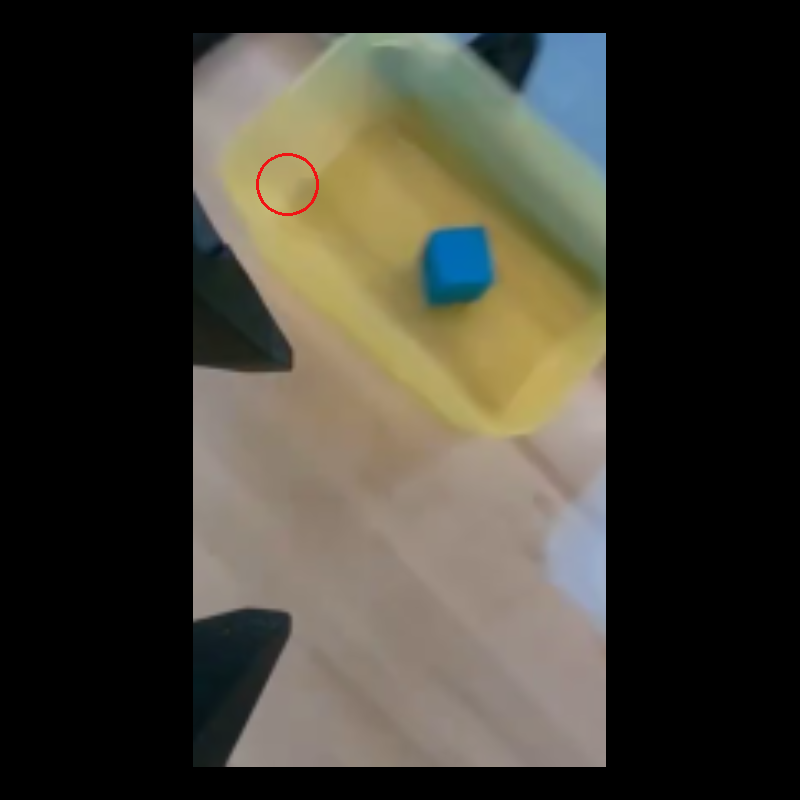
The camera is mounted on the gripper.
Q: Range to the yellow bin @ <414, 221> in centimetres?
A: roughly 32.1 centimetres
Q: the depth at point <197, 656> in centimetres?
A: roughly 8.4 centimetres
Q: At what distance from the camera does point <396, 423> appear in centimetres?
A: roughly 29.6 centimetres
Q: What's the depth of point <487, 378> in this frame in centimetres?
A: roughly 30.9 centimetres
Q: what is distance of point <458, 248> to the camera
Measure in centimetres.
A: roughly 28.6 centimetres
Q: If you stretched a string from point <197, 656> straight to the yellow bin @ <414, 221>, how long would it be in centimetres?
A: roughly 28.0 centimetres
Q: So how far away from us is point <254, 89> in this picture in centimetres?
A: roughly 32.2 centimetres
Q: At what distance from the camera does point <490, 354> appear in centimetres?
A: roughly 31.2 centimetres
